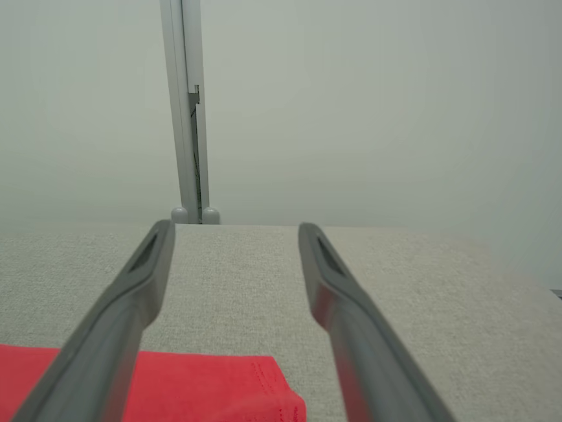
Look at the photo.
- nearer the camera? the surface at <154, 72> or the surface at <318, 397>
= surface at <318, 397>
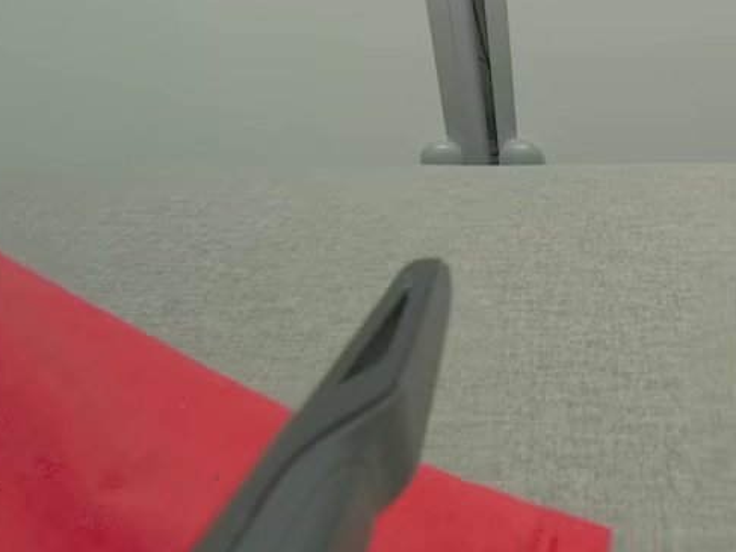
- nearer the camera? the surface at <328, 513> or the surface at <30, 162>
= surface at <328, 513>
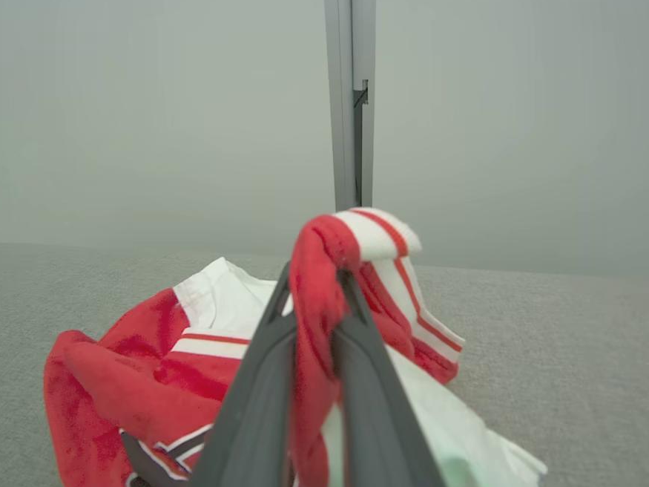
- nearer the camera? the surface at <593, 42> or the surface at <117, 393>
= surface at <117, 393>
